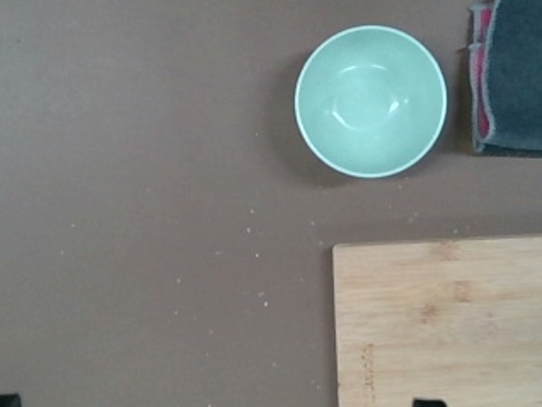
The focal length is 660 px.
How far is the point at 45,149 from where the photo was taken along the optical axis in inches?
23.04

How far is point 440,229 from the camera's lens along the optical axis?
0.587 m

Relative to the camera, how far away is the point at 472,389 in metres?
0.590

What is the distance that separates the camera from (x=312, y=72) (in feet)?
1.760

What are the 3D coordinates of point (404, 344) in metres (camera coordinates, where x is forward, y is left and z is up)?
(0.586, -0.118, -0.124)

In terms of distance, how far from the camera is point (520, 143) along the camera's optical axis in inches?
21.26

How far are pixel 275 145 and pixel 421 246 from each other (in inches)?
6.08

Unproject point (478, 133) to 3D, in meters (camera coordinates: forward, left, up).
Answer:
(0.552, -0.174, 0.059)

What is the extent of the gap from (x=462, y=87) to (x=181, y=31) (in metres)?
0.250

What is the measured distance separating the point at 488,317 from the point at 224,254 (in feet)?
0.782

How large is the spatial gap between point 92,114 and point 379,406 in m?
0.363

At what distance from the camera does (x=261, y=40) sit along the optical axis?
1.872 feet

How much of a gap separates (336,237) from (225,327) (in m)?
0.129

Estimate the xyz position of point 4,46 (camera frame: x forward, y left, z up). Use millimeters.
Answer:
(575, 236, 139)

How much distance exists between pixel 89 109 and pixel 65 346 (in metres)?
0.217

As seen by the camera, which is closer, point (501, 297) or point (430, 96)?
point (430, 96)

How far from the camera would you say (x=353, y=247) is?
0.577 m

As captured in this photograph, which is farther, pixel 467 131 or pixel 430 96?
pixel 467 131

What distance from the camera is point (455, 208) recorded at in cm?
58.5

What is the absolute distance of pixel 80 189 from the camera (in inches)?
23.19
